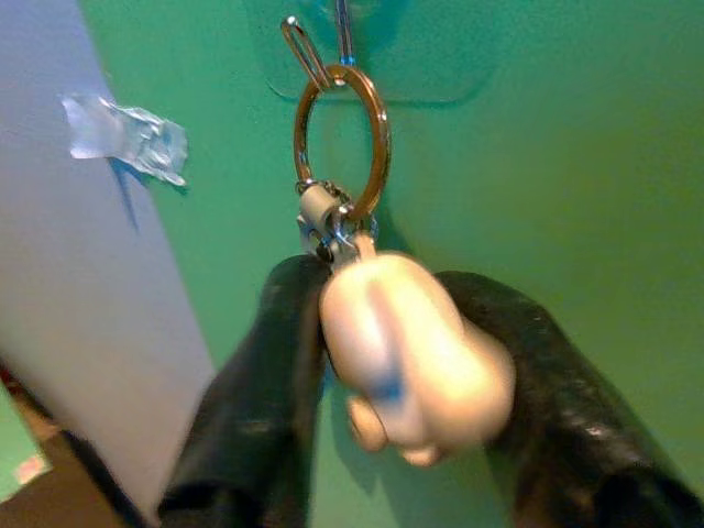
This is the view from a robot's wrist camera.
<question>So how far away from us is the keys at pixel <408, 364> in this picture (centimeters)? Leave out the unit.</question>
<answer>7.0</answer>
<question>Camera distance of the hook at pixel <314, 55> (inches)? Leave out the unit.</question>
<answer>3.8</answer>
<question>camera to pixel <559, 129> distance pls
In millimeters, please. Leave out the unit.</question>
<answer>77</answer>
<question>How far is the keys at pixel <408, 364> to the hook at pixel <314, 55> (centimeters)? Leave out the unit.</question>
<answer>6.7</answer>
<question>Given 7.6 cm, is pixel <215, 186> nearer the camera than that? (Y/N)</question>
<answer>N</answer>
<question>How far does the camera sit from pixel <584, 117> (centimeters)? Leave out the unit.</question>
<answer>7.5</answer>
